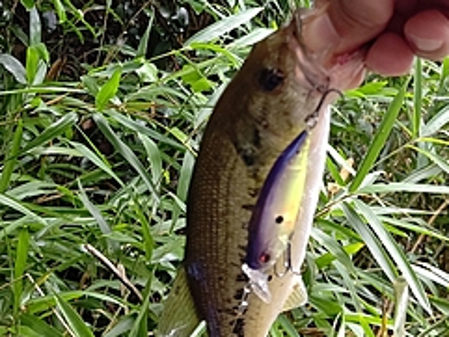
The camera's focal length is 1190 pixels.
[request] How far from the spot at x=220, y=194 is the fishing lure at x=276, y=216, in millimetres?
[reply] Best guess: 29 millimetres.
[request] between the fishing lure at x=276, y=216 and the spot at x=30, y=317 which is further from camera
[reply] It's the spot at x=30, y=317.
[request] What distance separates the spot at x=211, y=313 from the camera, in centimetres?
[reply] About 59.6 centimetres.
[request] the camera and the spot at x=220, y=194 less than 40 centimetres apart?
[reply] No.
